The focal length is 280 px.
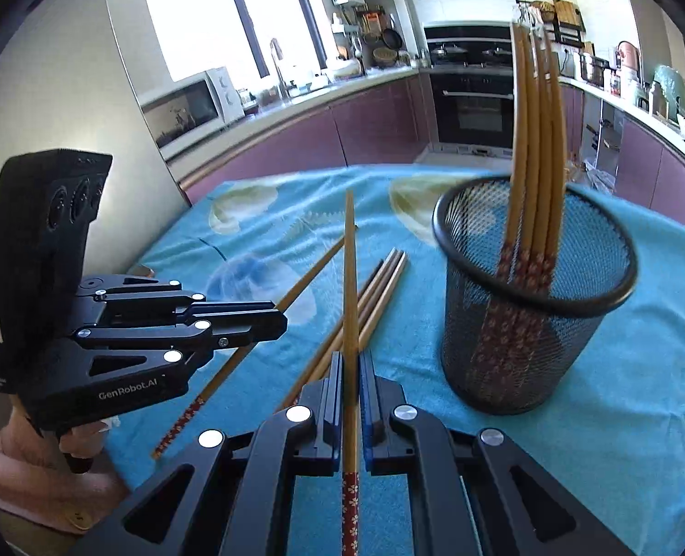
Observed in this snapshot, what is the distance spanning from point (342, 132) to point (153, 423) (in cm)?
120.7

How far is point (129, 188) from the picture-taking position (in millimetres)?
389

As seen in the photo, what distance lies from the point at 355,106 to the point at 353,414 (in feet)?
4.44

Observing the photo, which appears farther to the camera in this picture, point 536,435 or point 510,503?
point 536,435

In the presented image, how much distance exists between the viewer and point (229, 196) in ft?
1.43

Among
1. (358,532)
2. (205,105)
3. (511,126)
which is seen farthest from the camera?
(511,126)

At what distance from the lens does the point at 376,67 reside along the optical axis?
2014mm

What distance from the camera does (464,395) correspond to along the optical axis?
134 mm

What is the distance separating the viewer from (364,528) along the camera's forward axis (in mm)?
97

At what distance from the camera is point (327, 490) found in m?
0.12

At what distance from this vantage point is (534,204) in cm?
10.4

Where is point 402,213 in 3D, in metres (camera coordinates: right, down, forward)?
(0.062, -0.067, 0.279)

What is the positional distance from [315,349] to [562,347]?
0.492 ft

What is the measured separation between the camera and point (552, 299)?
0.207 feet

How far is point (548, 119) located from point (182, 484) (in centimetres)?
19.4

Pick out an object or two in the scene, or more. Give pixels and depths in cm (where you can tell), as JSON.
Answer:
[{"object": "microwave", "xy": [186, 106], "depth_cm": 67.7}, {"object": "black mesh holder", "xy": [529, 340]}]

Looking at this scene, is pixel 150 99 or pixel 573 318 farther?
pixel 150 99

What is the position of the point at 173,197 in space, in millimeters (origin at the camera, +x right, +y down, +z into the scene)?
(-341, -167, 481)
